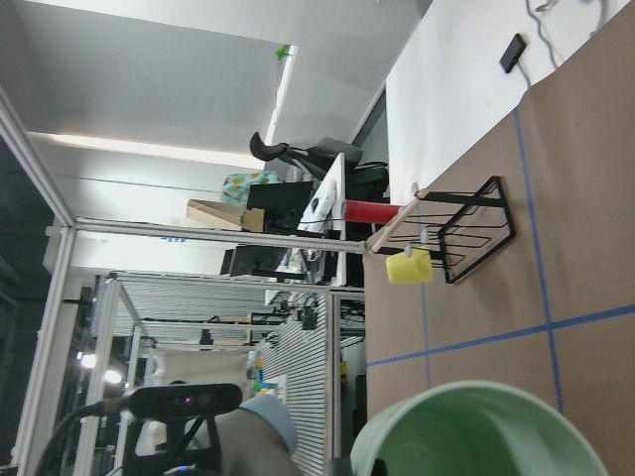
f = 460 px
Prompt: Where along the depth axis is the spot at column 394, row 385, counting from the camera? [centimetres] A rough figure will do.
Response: The spot at column 394, row 385 sits about 125 centimetres away.

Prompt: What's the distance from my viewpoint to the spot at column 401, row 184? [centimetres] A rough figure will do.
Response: I'd estimate 158 centimetres.

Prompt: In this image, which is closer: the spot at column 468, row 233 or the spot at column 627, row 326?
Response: The spot at column 627, row 326 is closest.

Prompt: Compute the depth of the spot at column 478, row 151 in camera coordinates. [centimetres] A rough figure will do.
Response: Depth: 95 centimetres.

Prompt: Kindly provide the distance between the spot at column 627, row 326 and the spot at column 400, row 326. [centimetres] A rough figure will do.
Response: Best guess: 70 centimetres.

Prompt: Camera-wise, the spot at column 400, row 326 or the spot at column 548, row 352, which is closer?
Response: The spot at column 548, row 352, I think.

